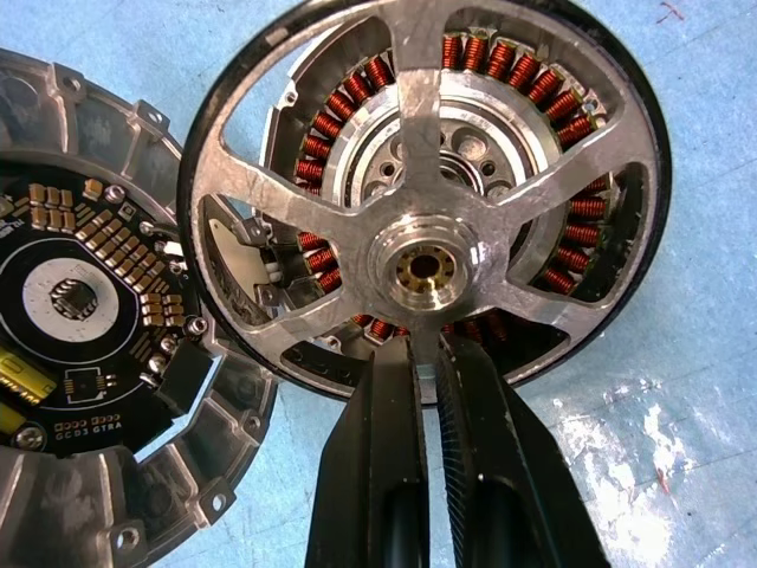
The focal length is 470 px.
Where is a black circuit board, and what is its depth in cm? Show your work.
Location: (89, 318)
Opposite edges: (99, 180), (99, 447)
Size in pixels = 447 - 180 = 267 px
Physical size ~ 5.3 cm
Distance = focal length * physical size / size in pixels = 470 * 5.3 / 267 = 9.3 cm
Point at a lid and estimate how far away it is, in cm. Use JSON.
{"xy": [111, 354], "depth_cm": 8.9}
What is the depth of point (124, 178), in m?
0.098
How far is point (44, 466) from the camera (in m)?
0.072
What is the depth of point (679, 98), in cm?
12.2
